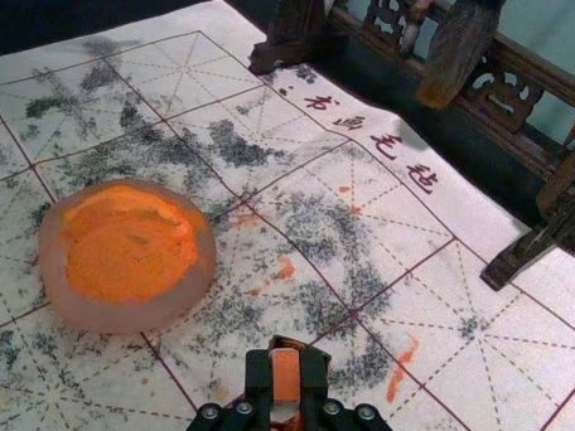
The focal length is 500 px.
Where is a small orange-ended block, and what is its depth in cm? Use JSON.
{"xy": [284, 357], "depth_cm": 15.3}
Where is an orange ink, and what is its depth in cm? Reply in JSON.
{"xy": [407, 356], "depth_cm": 25.9}
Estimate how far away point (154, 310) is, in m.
0.250
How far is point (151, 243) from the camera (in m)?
0.276
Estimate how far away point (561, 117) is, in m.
0.393
